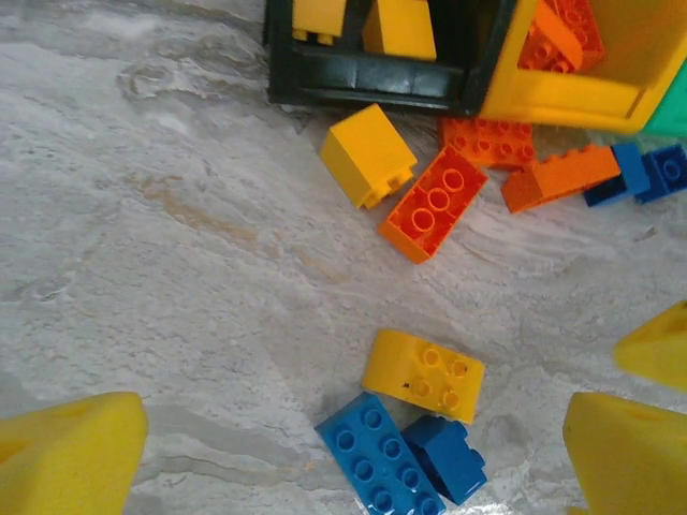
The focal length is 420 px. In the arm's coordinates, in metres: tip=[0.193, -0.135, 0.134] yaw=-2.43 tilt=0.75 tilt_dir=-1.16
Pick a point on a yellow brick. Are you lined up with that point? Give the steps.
Yellow brick: at (397, 29)
Where the gripper would land if it went straight down: (288, 390)
Error right in the picture ≈ 0.050 m
Error up in the picture ≈ 0.194 m
Picture right, in the arm's axes = (cos(yaw), sin(yaw)) = (cos(-2.43), sin(-2.43)) = (-0.757, -0.653)
Picture up, in the arm's axes = (-sin(yaw), cos(yaw)) = (0.653, -0.757)
Move = error right · picture right + error up · picture up = 0.050 · (-0.757, -0.653) + 0.194 · (0.653, -0.757) = (0.089, -0.180) m
New position = tip + move = (0.193, -0.135) + (0.089, -0.180) = (0.282, -0.315) m
Length of the move = √(0.089² + (-0.180)²) = 0.201 m
Lined up (within 0.02 m)? 0.201 ≥ 0.02, so no
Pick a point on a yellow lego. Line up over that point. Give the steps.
Yellow lego: at (409, 369)
Where the gripper would land if it went straight down: (288, 390)
Error right in the picture ≈ 0.057 m
Error up in the picture ≈ 0.010 m
Picture right, in the arm's axes = (cos(yaw), sin(yaw)) = (cos(-2.43), sin(-2.43)) = (-0.757, -0.653)
Picture up, in the arm's axes = (-sin(yaw), cos(yaw)) = (0.653, -0.757)
Move = error right · picture right + error up · picture up = 0.057 · (-0.757, -0.653) + 0.010 · (0.653, -0.757) = (-0.037, -0.045) m
New position = tip + move = (0.193, -0.135) + (-0.037, -0.045) = (0.156, -0.180) m
Length of the move = √((-0.037)² + (-0.045)²) = 0.058 m
Lined up already (within 0.02 m)? 0.058 ≥ 0.02, so no
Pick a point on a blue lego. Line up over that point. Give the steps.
Blue lego: at (452, 466)
Where the gripper would land if it went straight down: (288, 390)
Error right in the picture ≈ 0.072 m
Error up in the picture ≈ -0.033 m
Picture right, in the arm's axes = (cos(yaw), sin(yaw)) = (cos(-2.43), sin(-2.43)) = (-0.757, -0.653)
Picture up, in the arm's axes = (-sin(yaw), cos(yaw)) = (0.653, -0.757)
Move = error right · picture right + error up · picture up = 0.072 · (-0.757, -0.653) + (-0.033) · (0.653, -0.757) = (-0.076, -0.022) m
New position = tip + move = (0.193, -0.135) + (-0.076, -0.022) = (0.117, -0.157) m
Length of the move = √((-0.076)² + (-0.022)²) = 0.079 m
Lined up already (within 0.02 m)? 0.079 ≥ 0.02, so no
